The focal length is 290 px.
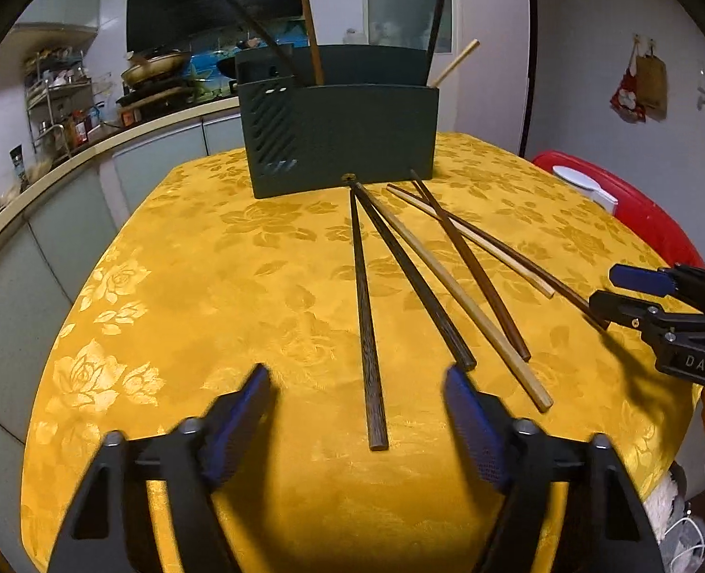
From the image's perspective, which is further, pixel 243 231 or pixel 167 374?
pixel 243 231

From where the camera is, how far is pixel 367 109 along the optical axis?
256 mm

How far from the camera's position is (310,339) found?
14.9 cm

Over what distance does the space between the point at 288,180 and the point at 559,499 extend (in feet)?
1.098

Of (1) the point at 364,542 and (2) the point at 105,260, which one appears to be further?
(2) the point at 105,260

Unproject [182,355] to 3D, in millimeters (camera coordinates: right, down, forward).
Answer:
(-95, 38, 140)

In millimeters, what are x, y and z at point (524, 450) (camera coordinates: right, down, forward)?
(46, 44, 59)

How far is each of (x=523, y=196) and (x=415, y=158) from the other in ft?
0.466

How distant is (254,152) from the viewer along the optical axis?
261mm

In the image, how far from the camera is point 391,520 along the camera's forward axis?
3.17 inches

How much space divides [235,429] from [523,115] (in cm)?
115.7

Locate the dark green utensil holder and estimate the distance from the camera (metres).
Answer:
[342, 138], 0.273 metres

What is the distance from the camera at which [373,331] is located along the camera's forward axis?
15.1 cm

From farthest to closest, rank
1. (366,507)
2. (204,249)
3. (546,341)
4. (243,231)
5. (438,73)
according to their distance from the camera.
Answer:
1. (438,73)
2. (243,231)
3. (204,249)
4. (546,341)
5. (366,507)

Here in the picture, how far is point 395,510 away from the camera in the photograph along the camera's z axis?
8.4 centimetres

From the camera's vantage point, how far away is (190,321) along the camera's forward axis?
160 mm

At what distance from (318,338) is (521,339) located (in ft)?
0.362

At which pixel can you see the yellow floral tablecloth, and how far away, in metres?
(205,284), 0.187 metres

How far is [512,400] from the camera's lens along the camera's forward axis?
0.380 ft
